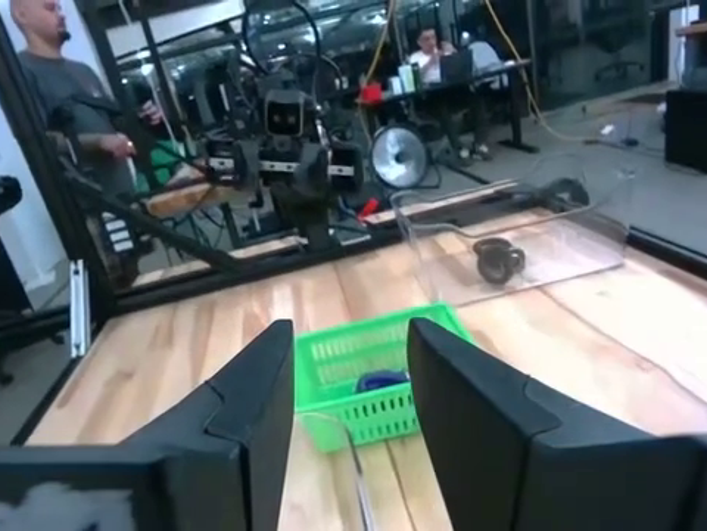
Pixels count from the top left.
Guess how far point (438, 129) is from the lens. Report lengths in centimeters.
423.2
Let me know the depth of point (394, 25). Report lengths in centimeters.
416.7
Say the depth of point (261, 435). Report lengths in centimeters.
6.4
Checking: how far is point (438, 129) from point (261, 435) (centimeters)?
440.2
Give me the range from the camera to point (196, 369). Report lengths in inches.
21.4
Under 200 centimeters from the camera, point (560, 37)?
No.
